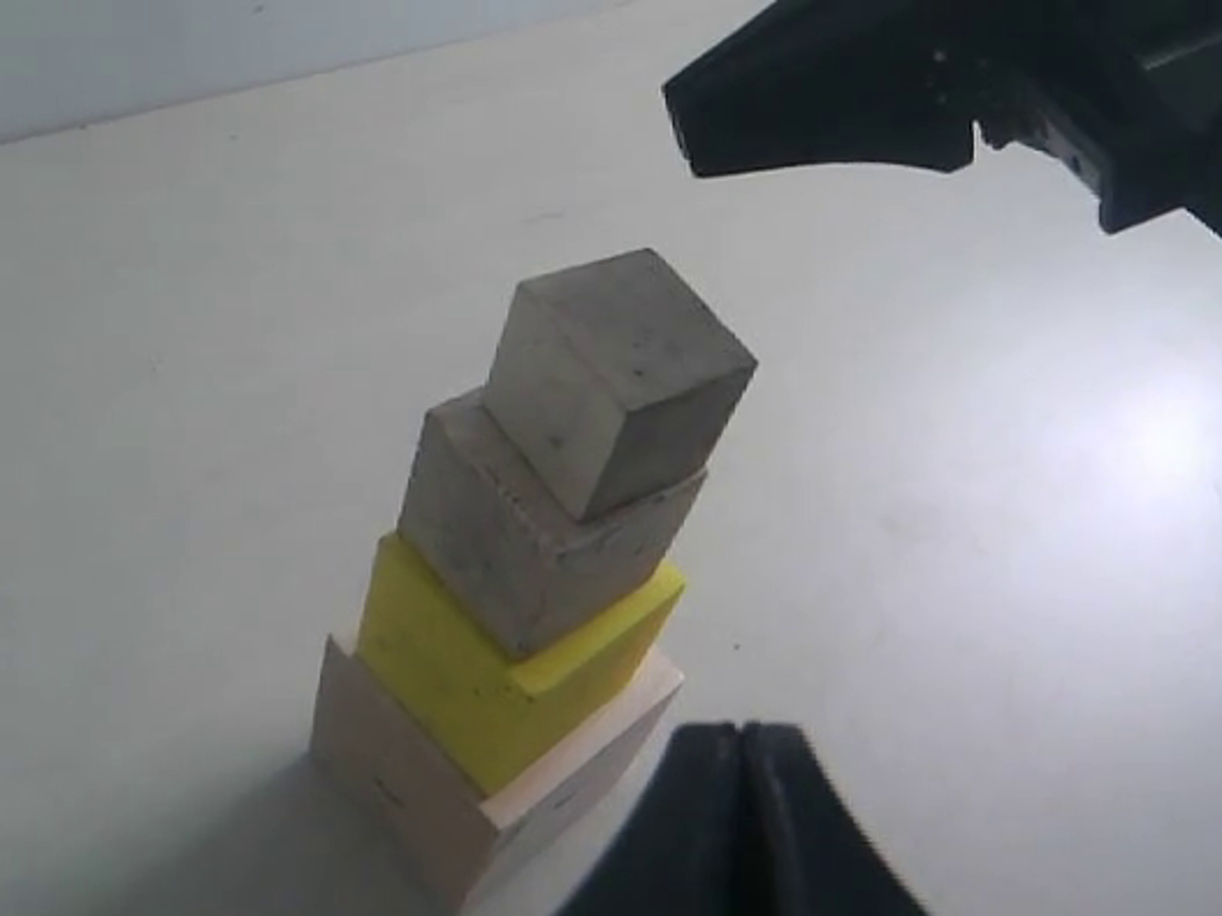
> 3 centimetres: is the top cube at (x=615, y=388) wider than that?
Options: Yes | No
Yes
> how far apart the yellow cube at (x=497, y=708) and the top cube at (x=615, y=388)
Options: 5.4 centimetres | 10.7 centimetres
10.7 centimetres
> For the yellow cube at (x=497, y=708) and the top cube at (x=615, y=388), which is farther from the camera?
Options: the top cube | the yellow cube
the yellow cube
